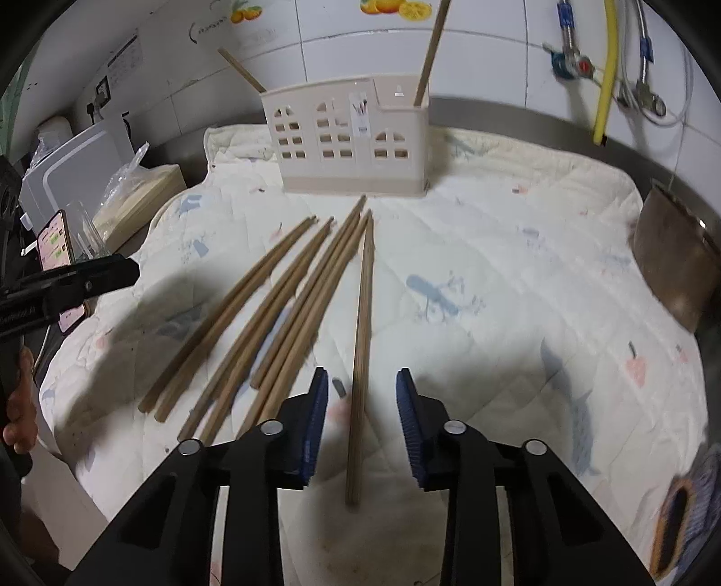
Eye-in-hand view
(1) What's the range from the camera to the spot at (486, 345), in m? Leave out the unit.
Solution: 0.159
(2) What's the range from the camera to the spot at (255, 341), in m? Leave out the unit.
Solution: 0.173
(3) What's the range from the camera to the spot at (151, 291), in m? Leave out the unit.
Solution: 0.233
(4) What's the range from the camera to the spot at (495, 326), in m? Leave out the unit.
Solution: 0.168
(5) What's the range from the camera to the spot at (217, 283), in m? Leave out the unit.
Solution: 0.228
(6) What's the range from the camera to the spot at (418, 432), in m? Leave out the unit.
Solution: 0.079
